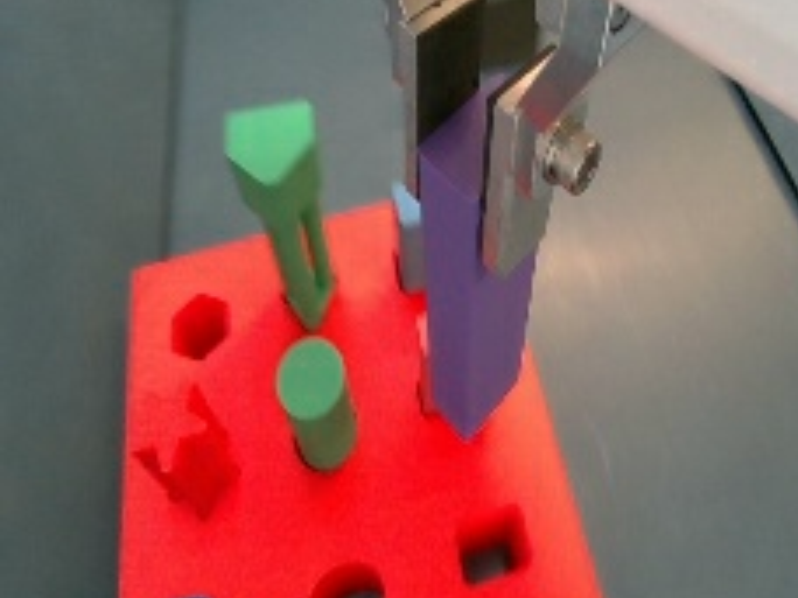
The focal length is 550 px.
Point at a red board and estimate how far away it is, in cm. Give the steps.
Position in the image: (281, 540)
Opposite edges: (123, 540), (550, 430)
Size in the image = sqrt((550 - 123)^2 + (540 - 430)^2) = 441 px
Actual size: about 22.7 cm
Depth = focal length * actual size / size in the image = 550 * 22.7 / 441 = 28.3 cm
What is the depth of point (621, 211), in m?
0.43
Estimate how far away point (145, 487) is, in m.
0.29
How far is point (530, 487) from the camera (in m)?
0.29
